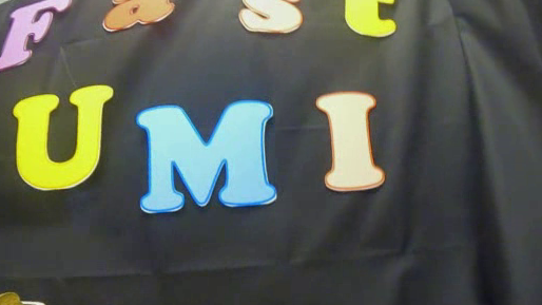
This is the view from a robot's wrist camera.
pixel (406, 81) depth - 98.3 centimetres.
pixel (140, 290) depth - 82.7 centimetres.
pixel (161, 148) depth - 91.3 centimetres.
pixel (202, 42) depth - 98.9 centimetres.
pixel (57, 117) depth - 88.2 centimetres.
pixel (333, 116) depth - 95.7 centimetres.
